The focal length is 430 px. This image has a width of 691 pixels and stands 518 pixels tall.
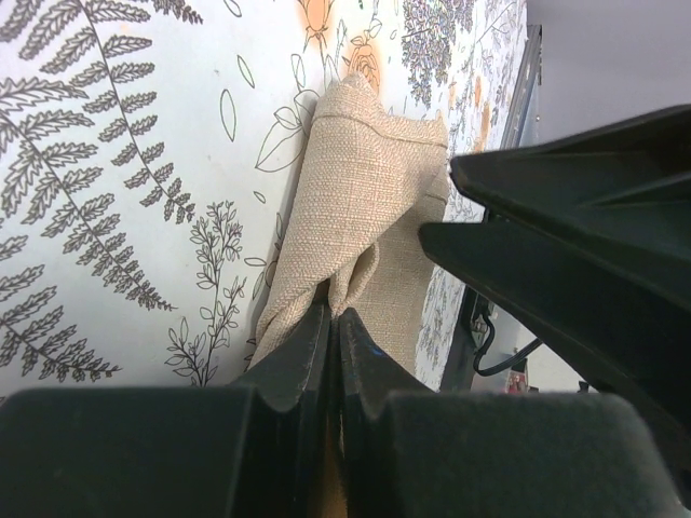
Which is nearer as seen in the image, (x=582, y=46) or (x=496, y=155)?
(x=496, y=155)

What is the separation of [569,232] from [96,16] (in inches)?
4.74

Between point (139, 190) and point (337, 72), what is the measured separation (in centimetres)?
8.9

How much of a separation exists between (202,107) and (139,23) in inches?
0.83

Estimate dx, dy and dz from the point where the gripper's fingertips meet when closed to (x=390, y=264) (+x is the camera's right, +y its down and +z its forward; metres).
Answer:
(0.021, -0.017, 0.009)

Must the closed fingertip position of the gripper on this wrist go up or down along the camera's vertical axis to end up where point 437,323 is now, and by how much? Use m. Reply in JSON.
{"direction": "down", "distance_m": 0.025}

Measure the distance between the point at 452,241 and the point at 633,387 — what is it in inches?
2.86

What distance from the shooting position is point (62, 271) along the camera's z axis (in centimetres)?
7.8

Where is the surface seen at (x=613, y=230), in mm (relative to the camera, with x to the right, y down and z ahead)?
(75, -9, 113)

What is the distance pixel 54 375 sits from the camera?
7.9 cm

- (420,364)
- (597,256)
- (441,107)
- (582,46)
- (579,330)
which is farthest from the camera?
(582,46)

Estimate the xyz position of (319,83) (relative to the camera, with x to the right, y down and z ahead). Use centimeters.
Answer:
(-0.6, -6.0, 14.0)

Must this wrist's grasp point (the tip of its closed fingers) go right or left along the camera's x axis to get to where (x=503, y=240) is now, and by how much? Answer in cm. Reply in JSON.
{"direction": "right", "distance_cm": 6.2}

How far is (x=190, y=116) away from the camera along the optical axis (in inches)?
3.86

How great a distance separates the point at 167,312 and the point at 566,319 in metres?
0.122

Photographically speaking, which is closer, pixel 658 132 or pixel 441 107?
pixel 658 132

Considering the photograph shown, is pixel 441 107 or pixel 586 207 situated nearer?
pixel 586 207

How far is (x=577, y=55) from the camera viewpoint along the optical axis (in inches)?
20.69

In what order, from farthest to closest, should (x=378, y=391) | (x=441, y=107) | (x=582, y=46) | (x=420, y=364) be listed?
(x=582, y=46) > (x=420, y=364) > (x=441, y=107) > (x=378, y=391)

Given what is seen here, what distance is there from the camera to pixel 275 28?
0.119 m

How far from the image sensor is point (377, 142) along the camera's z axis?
0.131m

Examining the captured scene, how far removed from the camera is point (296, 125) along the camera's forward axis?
133 millimetres

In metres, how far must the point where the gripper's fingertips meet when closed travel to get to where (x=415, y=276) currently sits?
0.039

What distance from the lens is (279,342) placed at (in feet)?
0.393

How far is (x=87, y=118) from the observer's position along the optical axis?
0.258 feet

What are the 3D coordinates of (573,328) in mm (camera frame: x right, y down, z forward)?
(77, 21, 137)

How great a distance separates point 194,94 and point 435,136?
3.36 inches
